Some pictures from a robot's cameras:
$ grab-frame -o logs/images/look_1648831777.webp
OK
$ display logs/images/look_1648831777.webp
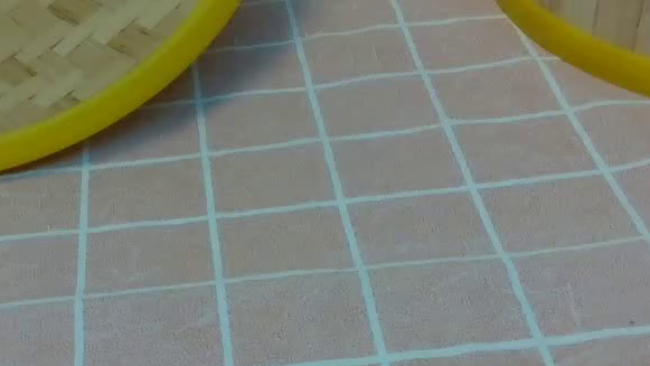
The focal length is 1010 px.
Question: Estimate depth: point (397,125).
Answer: about 0.411 m

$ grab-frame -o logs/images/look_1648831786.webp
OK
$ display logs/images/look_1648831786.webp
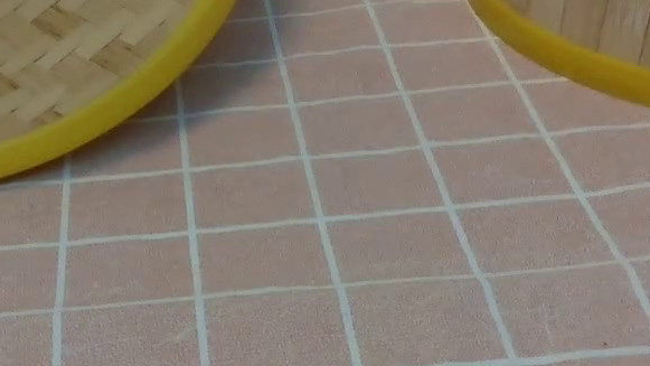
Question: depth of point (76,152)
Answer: about 0.393 m

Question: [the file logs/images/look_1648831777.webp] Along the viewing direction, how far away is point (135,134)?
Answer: about 0.399 m

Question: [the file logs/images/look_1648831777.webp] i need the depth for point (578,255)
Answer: about 0.353 m

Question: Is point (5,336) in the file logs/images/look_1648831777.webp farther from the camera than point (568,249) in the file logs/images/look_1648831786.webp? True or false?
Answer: false

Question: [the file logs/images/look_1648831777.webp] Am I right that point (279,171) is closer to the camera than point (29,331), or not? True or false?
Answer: false

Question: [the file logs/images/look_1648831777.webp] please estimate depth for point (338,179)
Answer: about 0.381 m

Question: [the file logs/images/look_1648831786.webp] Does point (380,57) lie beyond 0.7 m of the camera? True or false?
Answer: false

